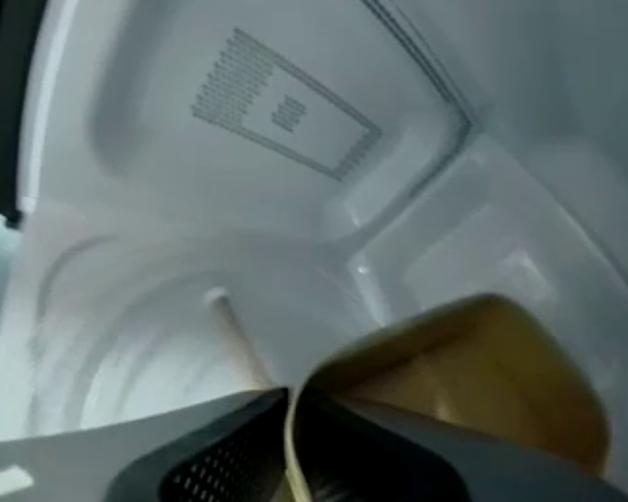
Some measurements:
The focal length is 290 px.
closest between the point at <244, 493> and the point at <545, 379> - the point at <244, 493>
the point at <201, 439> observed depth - 6.7 centimeters
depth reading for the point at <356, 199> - 24.8 centimeters
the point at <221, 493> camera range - 7.1 centimeters
